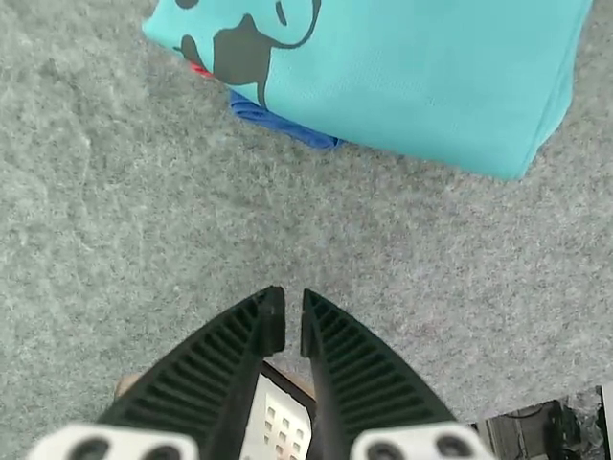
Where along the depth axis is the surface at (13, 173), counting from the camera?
Depth: 22 cm.
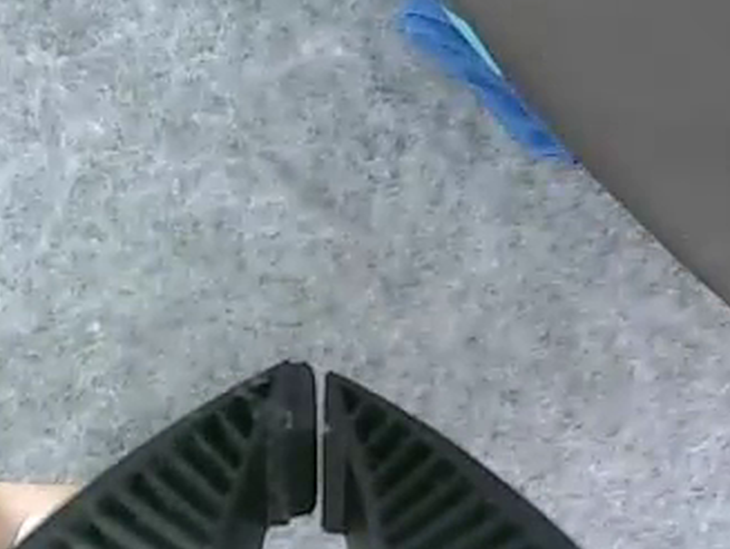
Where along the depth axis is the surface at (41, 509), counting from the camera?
Depth: 26 cm.
